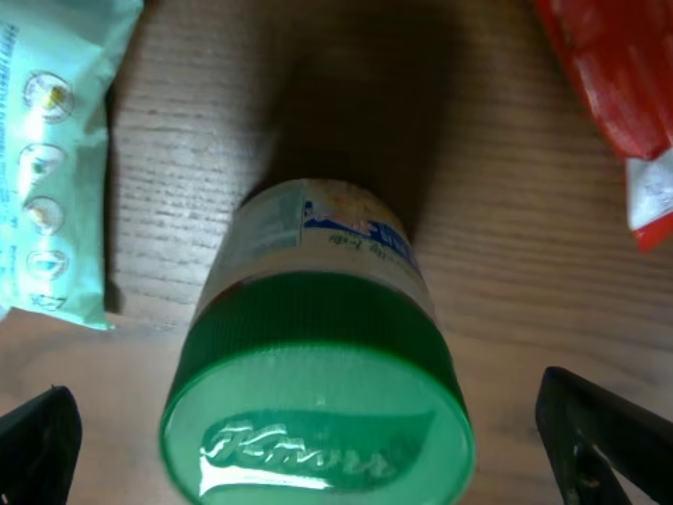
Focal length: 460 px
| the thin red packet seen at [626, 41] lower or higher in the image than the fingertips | higher |
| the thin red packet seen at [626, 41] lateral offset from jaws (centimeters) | right 8.4 |
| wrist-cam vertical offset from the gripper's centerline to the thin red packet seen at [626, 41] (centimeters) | up 7.2 |
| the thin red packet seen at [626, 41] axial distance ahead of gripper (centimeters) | 5.6 |
